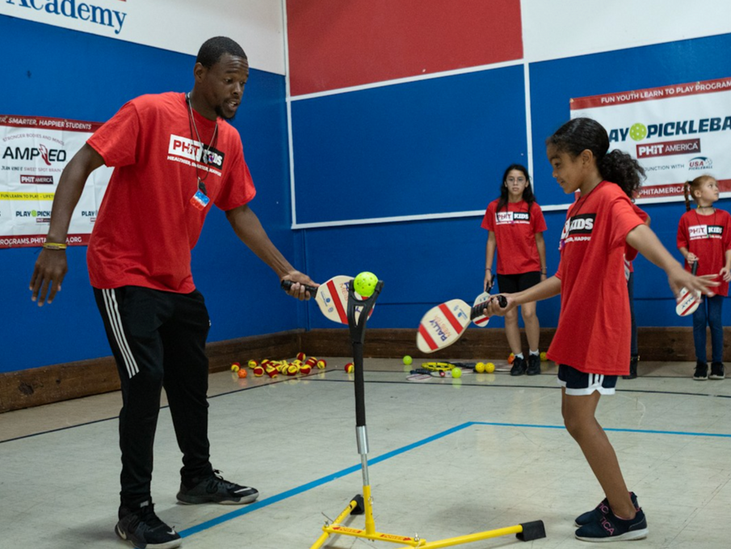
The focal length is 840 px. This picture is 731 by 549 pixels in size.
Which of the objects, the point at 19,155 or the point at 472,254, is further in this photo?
the point at 472,254

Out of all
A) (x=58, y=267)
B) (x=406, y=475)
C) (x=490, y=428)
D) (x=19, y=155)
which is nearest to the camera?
(x=58, y=267)

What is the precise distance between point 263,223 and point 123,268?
632 cm

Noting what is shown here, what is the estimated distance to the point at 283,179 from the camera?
1031cm

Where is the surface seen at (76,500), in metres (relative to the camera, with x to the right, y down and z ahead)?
(-1.46, 1.14, 4.28)

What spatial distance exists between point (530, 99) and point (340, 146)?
2.38 meters

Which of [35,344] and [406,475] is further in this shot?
[35,344]

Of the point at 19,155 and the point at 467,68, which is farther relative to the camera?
the point at 467,68

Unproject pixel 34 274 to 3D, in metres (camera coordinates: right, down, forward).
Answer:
(-1.29, 0.00, 3.28)

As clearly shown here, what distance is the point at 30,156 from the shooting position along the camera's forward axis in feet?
24.0

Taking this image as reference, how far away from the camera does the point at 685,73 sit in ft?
26.4

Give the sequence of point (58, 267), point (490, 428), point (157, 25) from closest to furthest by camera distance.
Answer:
point (58, 267), point (490, 428), point (157, 25)

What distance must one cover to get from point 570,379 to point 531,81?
19.6 ft

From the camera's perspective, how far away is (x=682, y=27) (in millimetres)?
8046

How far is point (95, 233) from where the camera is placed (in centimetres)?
375

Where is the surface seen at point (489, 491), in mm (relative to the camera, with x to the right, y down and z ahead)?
(608, 1058, 4116)

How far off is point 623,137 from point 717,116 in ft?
2.90

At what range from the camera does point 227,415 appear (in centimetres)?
649

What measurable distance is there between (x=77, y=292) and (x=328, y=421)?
9.97 feet

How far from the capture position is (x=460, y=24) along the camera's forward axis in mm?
9172

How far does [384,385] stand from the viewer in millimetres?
7823

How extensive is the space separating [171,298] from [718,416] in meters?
3.81

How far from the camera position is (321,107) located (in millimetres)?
10130
